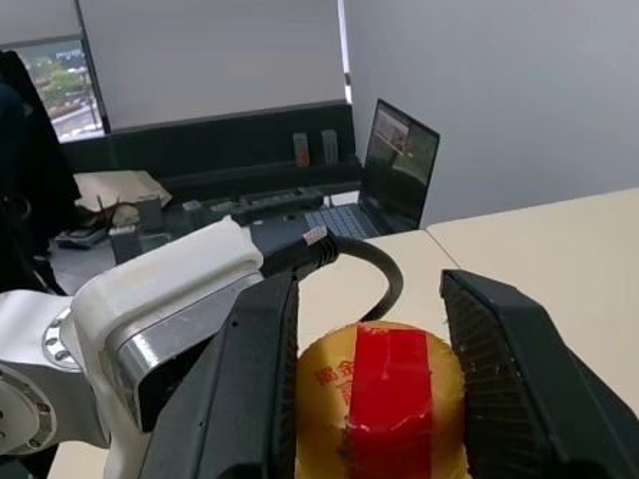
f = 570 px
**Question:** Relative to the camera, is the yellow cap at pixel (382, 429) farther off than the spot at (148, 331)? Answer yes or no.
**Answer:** No.

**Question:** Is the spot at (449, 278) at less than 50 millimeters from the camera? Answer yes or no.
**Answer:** No.

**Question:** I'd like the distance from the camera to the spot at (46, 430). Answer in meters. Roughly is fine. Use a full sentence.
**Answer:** Relative to the camera, the spot at (46, 430) sits at a depth of 0.23 meters.

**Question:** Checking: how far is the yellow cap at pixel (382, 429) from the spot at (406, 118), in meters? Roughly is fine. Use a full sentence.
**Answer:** The direct distance between the yellow cap at pixel (382, 429) and the spot at (406, 118) works out to 0.89 meters.

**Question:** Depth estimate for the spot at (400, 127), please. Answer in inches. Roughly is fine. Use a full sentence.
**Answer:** The distance between the lens and the spot at (400, 127) is 37 inches.

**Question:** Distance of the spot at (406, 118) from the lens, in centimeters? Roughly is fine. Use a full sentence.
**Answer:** The estimated depth of the spot at (406, 118) from the camera is 93 centimeters.

